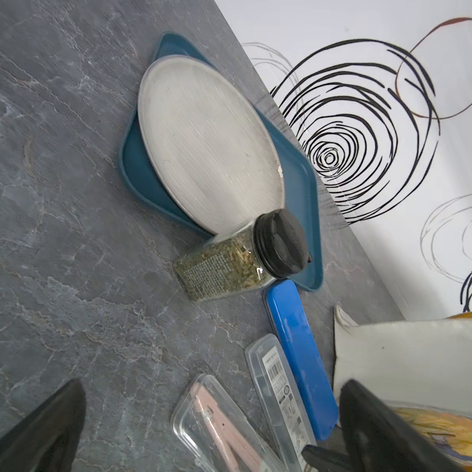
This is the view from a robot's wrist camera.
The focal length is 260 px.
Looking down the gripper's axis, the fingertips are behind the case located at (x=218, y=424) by 63 millimeters.
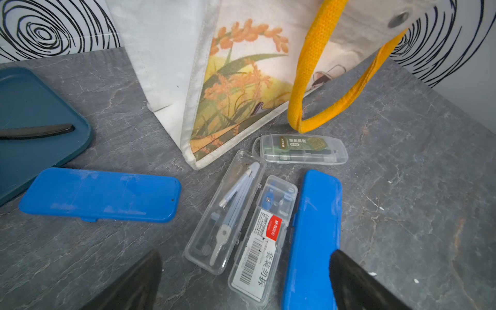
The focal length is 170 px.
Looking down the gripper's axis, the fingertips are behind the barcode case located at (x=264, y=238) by 68 millimeters.
